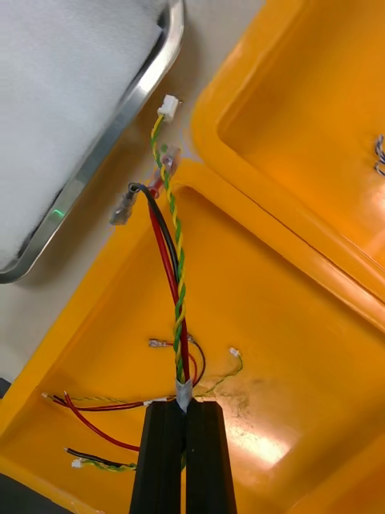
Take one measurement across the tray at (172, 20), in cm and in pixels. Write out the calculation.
Actual size ~ 22.4 cm
Edge pixels: (15, 281), (183, 11)
Size in pixels = sqrt((183 - 15)**2 + (281 - 11)**2) = 318 px
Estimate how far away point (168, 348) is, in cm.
29.4
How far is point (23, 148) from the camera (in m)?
0.244
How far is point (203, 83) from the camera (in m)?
0.232
